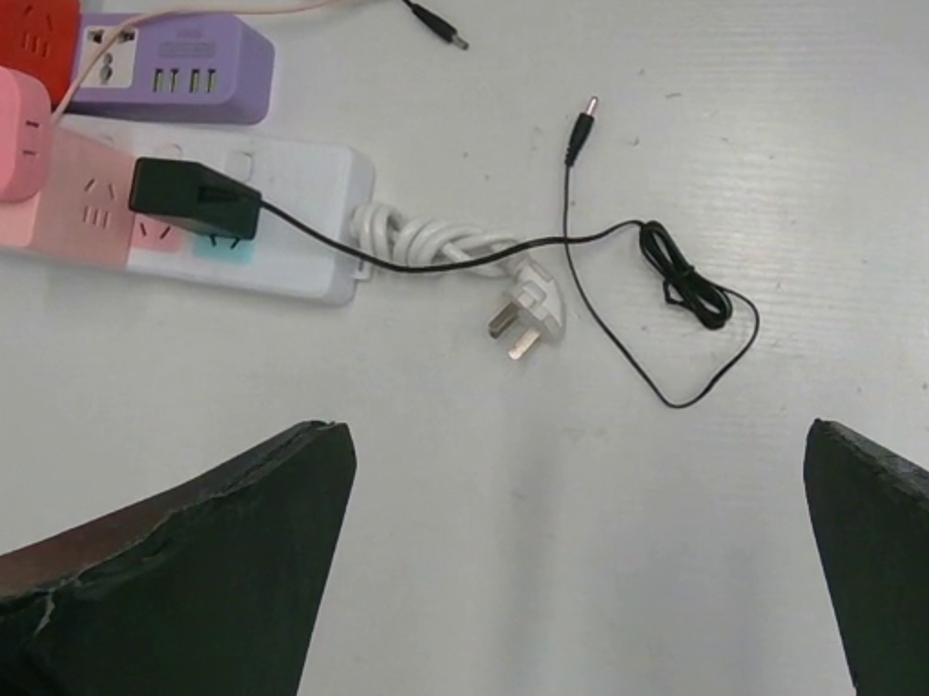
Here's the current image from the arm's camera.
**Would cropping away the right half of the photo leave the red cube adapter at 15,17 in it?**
Yes

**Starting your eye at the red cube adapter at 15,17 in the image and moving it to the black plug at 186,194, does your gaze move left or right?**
Right

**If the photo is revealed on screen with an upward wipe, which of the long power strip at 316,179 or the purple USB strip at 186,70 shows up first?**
The long power strip

